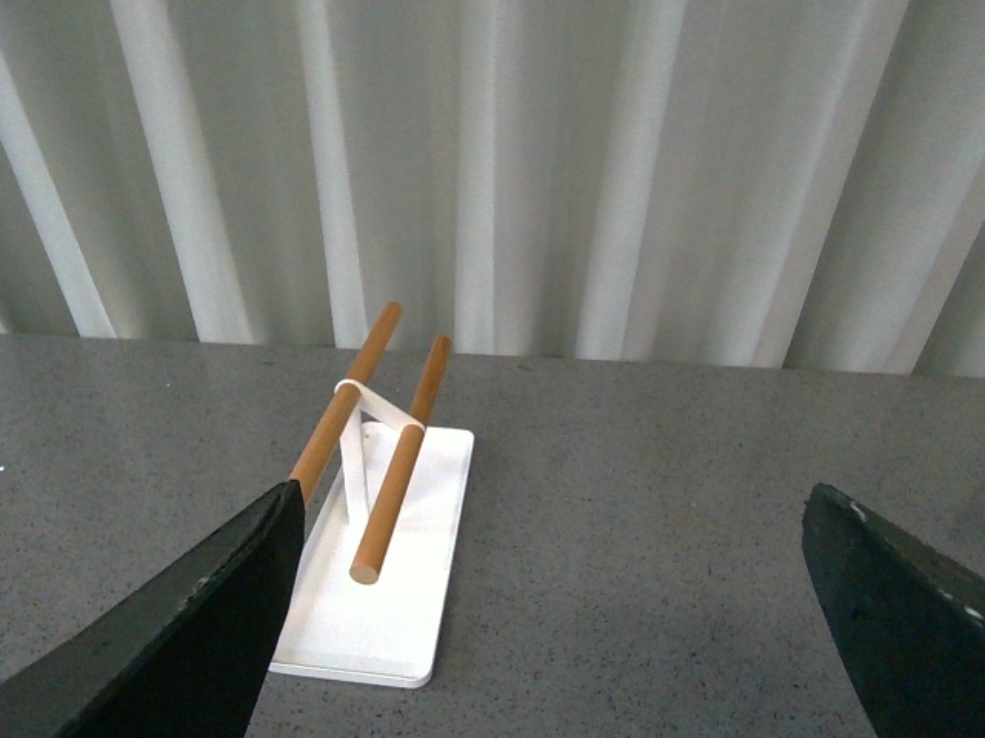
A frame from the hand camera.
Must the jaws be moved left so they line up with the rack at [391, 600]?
Yes
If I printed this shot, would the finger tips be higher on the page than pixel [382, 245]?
No
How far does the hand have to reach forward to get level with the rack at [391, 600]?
0.206 m
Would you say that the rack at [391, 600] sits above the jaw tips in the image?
No
